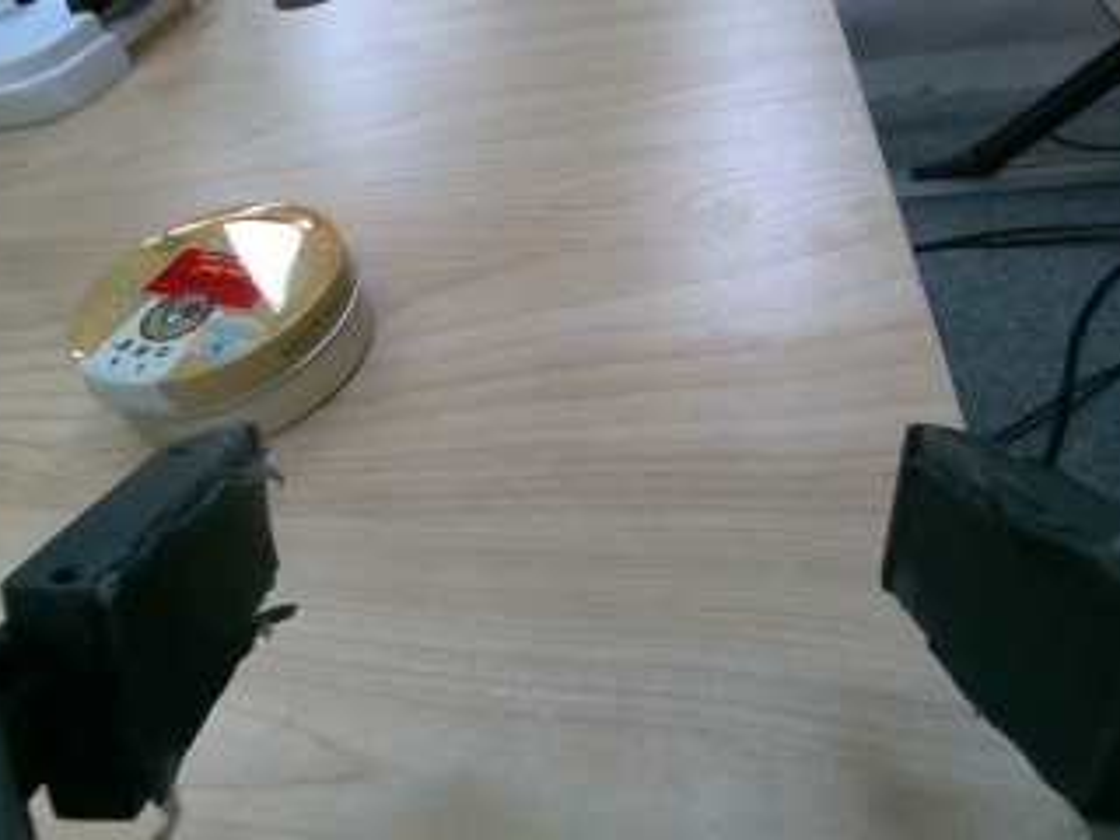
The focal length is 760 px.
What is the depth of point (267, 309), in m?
0.17
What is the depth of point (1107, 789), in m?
0.06
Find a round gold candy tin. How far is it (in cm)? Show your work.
Position in the image: (222, 323)
Edge pixels: (86, 380), (356, 281)
Size in pixels = sqrt((356 - 86)^2 + (380 - 281)^2) = 288 px
True size ≈ 6.4 cm
Depth = focal length * true size / size in pixels = 760 * 6.4 / 288 = 16.9 cm
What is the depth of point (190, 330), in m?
0.17
